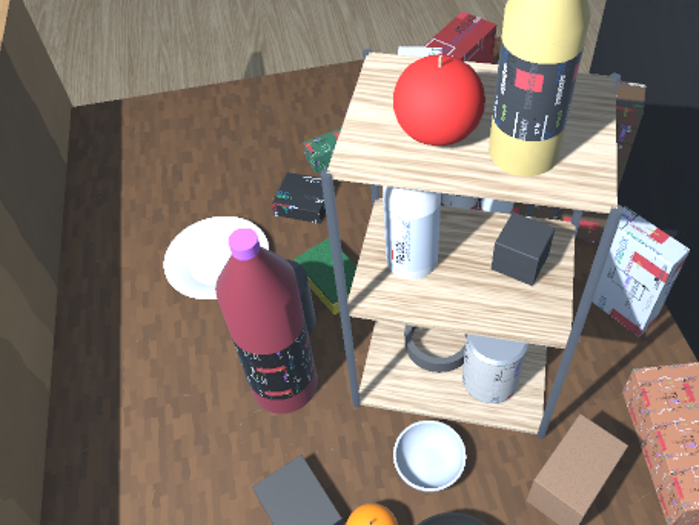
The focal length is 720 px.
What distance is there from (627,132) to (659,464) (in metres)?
0.409

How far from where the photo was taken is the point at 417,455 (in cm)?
90.1

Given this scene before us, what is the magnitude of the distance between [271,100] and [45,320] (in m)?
0.559

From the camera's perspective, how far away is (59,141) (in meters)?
1.239

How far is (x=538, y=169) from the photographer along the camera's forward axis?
57.8cm

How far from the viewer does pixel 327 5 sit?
279.1 centimetres

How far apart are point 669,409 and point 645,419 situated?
3.1 centimetres

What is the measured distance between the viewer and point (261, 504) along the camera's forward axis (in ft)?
2.842

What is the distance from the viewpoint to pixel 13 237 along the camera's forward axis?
967mm

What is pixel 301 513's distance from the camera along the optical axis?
846 mm

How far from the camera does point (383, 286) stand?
0.789m

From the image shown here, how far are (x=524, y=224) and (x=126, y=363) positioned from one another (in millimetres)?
583

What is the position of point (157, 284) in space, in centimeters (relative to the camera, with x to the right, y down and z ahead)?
(-28.5, 3.2, 109.2)

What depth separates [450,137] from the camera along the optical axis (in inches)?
22.73

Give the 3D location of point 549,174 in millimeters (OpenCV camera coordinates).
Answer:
(166, -74, 584)

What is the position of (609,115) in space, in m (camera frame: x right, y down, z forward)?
(0.232, -0.131, 0.621)
